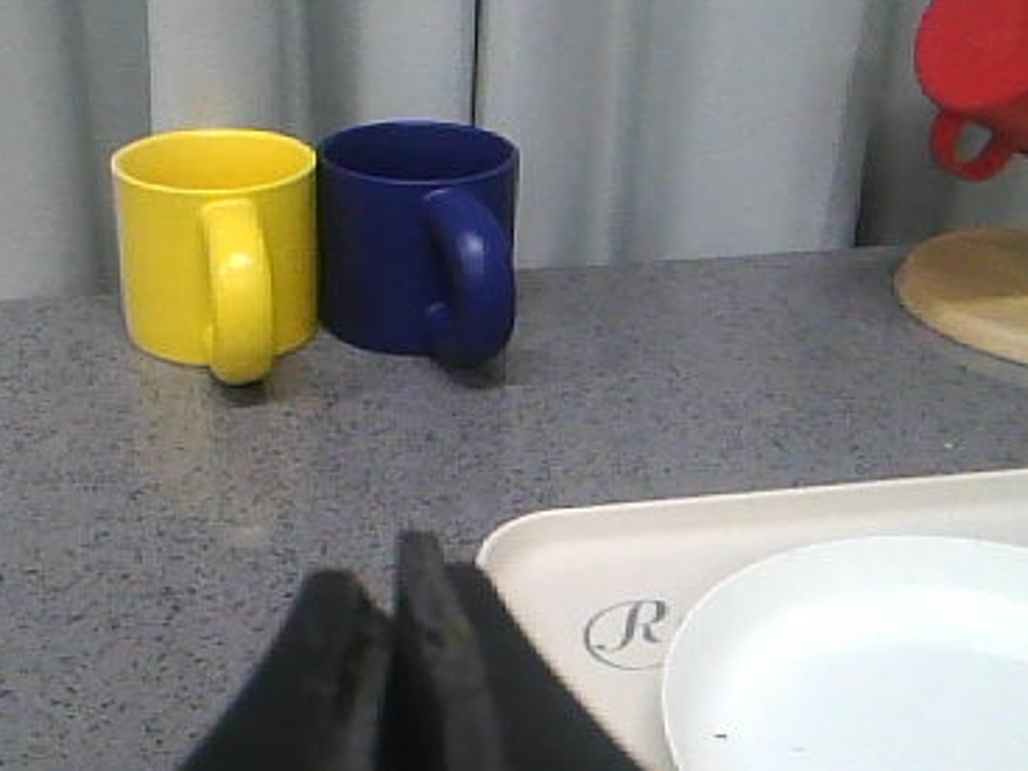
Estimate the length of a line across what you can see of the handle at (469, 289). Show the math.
Physical size ≈ 7.1 cm
Edges: (469, 194), (469, 364)
Size in pixels = 364 - 194 = 170 px
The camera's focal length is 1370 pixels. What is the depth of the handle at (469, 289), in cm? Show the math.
Distance from the camera = focal length · physical size / size in pixels = 1370 · 7.1 / 170 = 57.2 cm
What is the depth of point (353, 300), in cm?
60.0
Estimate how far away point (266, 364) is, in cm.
55.3
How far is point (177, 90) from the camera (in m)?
0.627
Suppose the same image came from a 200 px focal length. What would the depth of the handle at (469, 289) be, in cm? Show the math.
Distance from the camera = focal length · physical size / size in pixels = 200 · 7.1 / 170 = 8.4 cm
